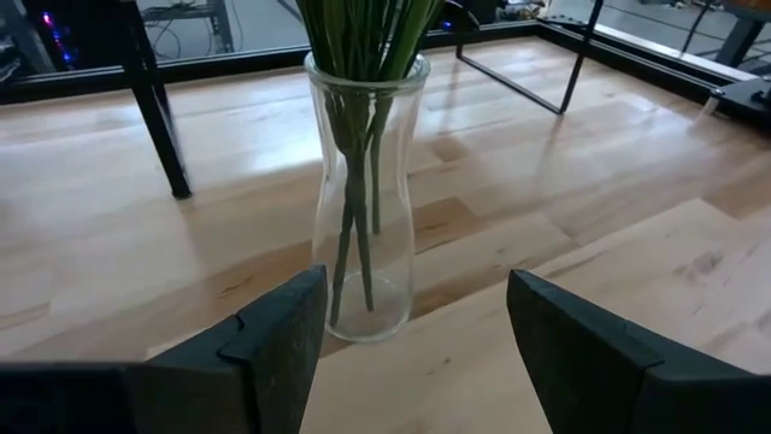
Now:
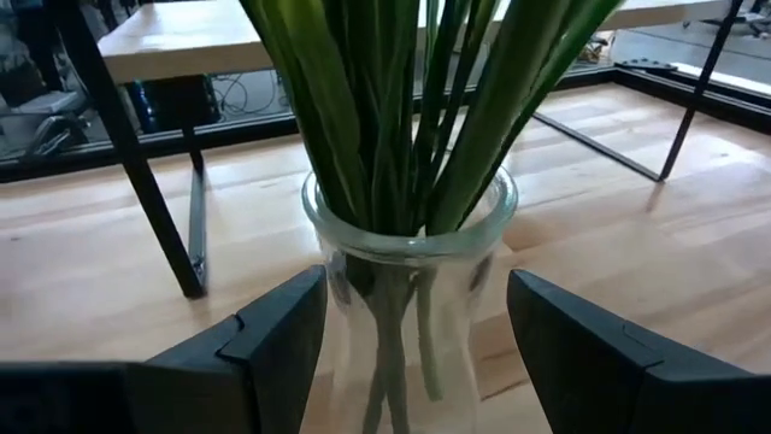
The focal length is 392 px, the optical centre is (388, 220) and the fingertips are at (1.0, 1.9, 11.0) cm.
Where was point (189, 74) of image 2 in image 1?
out of view
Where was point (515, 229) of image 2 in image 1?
[444, 147]
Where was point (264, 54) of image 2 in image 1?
out of view
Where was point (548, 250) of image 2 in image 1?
[468, 161]
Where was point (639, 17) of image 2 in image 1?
out of view
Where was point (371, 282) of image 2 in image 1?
[347, 137]
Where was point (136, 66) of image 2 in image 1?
out of view
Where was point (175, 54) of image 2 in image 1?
out of view
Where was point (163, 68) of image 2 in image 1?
out of view
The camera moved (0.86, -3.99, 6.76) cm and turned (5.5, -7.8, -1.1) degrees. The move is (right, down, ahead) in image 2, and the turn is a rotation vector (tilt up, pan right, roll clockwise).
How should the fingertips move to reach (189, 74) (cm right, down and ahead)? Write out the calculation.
Same point in image 1: out of view, so can't triangulate
Depth ≈ 18.1 cm
Right of the camera = (x − centre x) × depth ÷ focal length = (189 − 388) × 18.1 ÷ 392 = -9.2 cm
Down from the camera = (y − centre y) × depth ÷ focal length = (74 − 220) × 18.1 ÷ 392 = -6.7 cm
Offset = (right, down, depth) − fingertips = (-9.2, -6.7, 18.1) − (1.0, 1.9, 11.0) = (-10.2, -8.6, 7.1) cm
Would the fingertips close on that exact spot? no
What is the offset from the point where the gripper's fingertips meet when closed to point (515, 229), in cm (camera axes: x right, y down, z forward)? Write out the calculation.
Same point in image 1: (444, 147)
Lens distortion: small
Corrected for the turn = (444, 147) rotated by (-5.5, 7.8, 1.1) degrees = (500, 185)
Parallax in y = 185 − 229 = -44 px
Pixels from centre = 185 − 220 = -35 px
Depth = (focal length × move down − pixels from centre × move ahead) ÷ parallax = (392 × (-3.99) − (-35) × 6.76) ÷ (-44) = (-1564.08 − (-236.6)) ÷ (-44) = -1327.48 ÷ (-44) = 30.2 cm
Right of the camera = (x − centre x) × depth ÷ focal length = (515 − 388) × 30.2 ÷ 392 = 9.8 cm
Down from the camera = (y − centre y) × depth ÷ focal length = (229 − 220) × 30.2 ÷ 392 = 0.7 cm
Offset = (right, down, depth) − fingertips = (9.8, 0.7, 30.2) − (1.0, 1.9, 11.0) = (8.8, -1.2, 19.2) cm
Would the fingertips close on that exact spot? no
